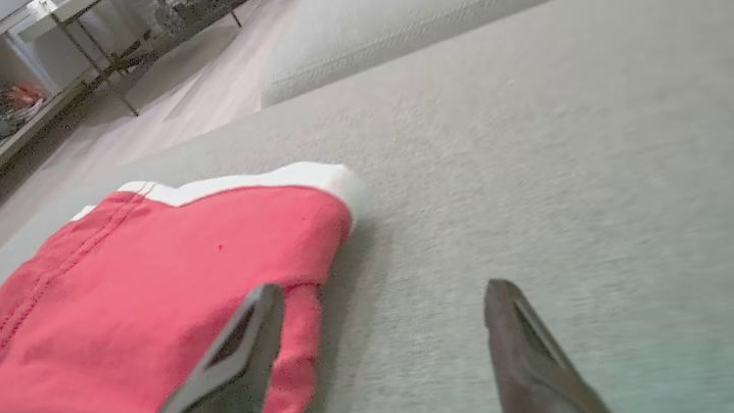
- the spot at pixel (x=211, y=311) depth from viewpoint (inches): 7
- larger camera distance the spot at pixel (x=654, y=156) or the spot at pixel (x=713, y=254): spot at pixel (x=654, y=156)
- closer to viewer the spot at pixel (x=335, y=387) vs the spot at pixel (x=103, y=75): spot at pixel (x=335, y=387)
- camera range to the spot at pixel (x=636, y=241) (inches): 6
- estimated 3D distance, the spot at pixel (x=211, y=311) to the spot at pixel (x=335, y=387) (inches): 2
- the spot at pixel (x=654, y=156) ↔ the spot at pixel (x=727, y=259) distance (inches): 2
